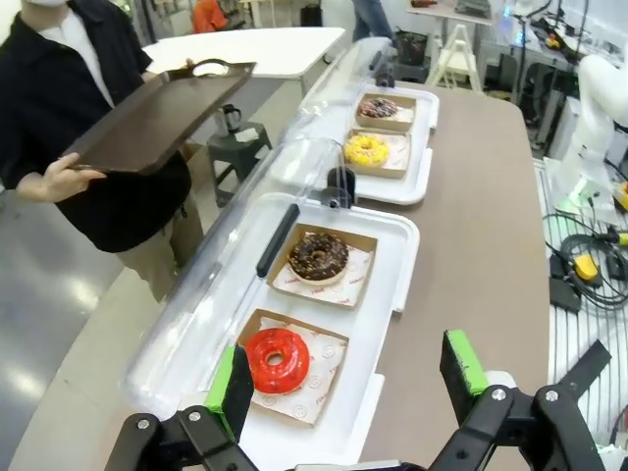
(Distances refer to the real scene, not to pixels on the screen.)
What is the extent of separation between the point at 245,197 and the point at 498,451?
479mm

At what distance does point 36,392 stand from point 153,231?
1284 millimetres

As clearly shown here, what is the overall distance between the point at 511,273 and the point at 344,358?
322 millimetres

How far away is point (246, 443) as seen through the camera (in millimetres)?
387

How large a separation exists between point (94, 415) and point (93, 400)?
7.0 cm

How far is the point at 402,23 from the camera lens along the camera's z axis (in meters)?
2.506

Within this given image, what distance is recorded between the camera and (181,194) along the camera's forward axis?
939 mm

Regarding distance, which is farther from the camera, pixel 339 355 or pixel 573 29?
pixel 573 29

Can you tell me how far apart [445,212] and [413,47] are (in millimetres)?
2003

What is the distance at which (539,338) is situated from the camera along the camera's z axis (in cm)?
45.5

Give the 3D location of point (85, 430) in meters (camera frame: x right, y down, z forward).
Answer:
(-0.994, 0.832, 1.166)

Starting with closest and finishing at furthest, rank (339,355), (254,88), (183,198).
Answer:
(339,355)
(183,198)
(254,88)

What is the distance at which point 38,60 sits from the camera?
483 mm

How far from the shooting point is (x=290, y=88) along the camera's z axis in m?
2.792

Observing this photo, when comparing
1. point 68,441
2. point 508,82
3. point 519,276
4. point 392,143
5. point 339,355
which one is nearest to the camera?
point 339,355

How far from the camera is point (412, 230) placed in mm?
578

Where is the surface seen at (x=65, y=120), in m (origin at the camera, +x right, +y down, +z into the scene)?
(-0.519, -0.252, 0.586)

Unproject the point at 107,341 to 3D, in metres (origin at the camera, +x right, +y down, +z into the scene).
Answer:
(-0.981, 0.486, 1.451)

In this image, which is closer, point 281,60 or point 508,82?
point 281,60

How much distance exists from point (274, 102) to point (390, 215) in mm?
2349

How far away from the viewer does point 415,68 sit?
2171mm

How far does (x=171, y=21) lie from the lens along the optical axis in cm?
336.3

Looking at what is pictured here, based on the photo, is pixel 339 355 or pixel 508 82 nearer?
pixel 339 355
